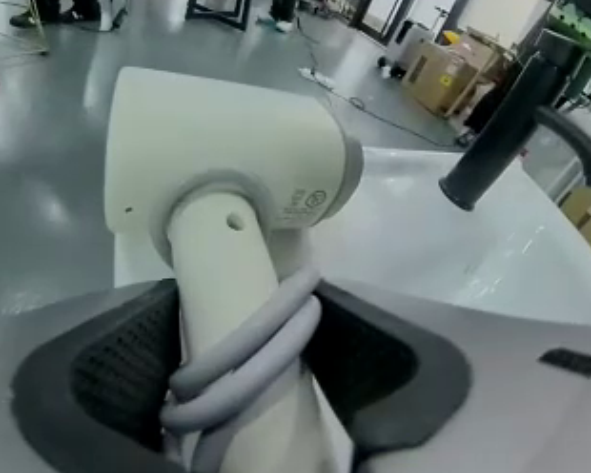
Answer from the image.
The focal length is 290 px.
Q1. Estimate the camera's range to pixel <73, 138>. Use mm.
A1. 624 mm.

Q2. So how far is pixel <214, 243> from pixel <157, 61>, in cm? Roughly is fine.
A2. 135 cm.

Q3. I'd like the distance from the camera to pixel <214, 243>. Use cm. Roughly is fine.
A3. 9 cm.

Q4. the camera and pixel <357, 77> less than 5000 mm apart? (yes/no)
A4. Yes.

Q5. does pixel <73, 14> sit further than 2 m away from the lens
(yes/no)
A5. No.

